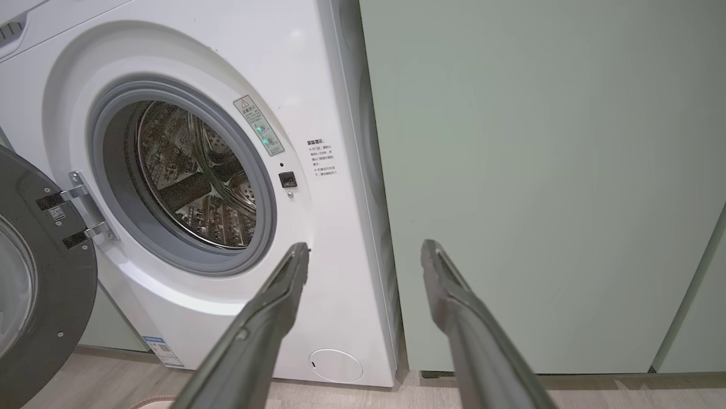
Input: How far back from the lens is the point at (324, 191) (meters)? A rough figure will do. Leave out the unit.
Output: 0.38
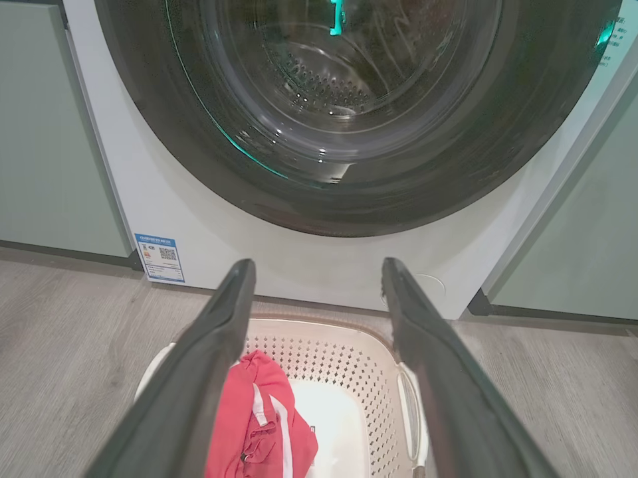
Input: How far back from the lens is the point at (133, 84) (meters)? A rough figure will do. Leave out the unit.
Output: 0.35
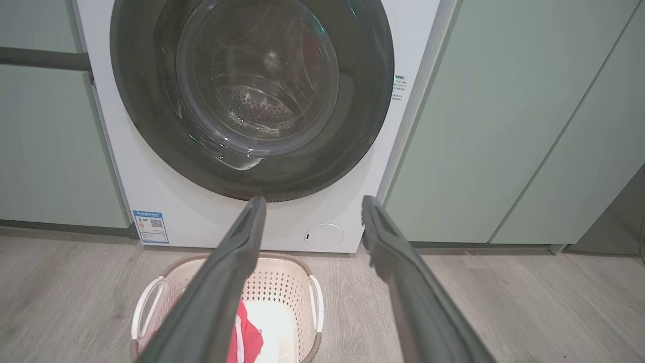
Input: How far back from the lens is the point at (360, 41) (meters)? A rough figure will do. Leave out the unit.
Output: 0.42
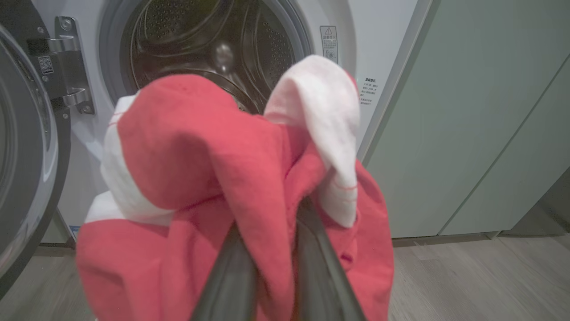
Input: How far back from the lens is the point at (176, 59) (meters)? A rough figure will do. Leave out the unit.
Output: 0.34
